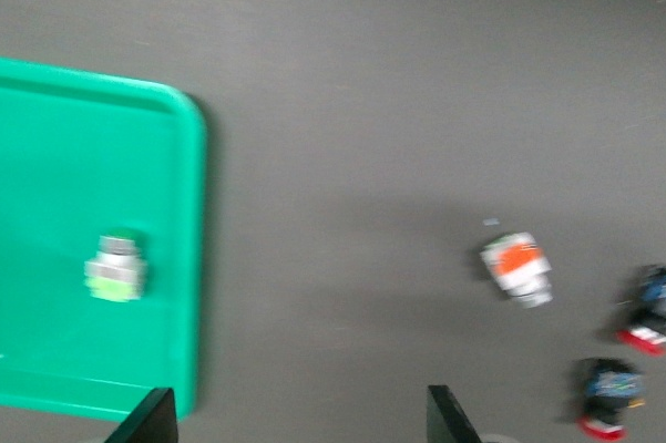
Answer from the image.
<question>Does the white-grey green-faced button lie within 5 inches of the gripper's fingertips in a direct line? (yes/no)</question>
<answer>No</answer>
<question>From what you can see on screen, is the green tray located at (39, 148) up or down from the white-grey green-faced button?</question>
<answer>Up</answer>
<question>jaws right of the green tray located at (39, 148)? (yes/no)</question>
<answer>Yes</answer>
